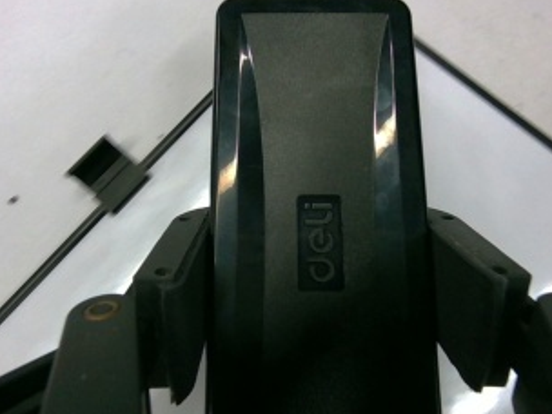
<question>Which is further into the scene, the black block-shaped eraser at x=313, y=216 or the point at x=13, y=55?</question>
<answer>the point at x=13, y=55</answer>
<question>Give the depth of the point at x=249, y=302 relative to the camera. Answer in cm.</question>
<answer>approximately 7.8 centimetres</answer>
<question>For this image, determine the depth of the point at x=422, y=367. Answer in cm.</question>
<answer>approximately 7.6 centimetres</answer>
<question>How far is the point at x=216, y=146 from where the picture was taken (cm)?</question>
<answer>approximately 8.4 centimetres</answer>
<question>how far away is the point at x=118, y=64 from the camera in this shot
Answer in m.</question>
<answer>approximately 0.135 metres</answer>
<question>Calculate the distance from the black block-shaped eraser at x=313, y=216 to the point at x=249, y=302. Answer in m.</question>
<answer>approximately 0.021 metres</answer>
